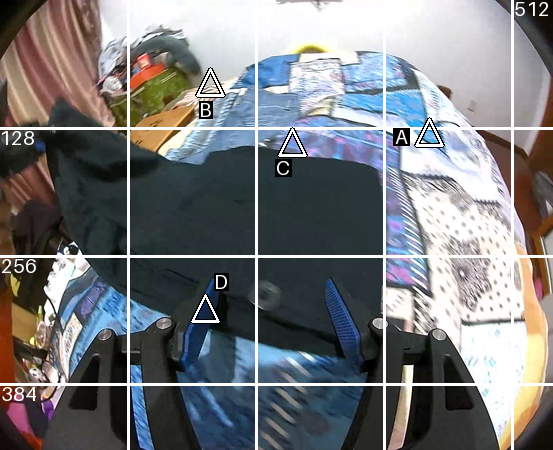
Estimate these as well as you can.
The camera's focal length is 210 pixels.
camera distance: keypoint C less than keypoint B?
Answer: Yep.
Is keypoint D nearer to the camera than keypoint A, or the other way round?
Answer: Keypoint D.
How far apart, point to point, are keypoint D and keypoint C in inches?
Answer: 10.7 inches.
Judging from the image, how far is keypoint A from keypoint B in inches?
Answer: 66.3 inches.
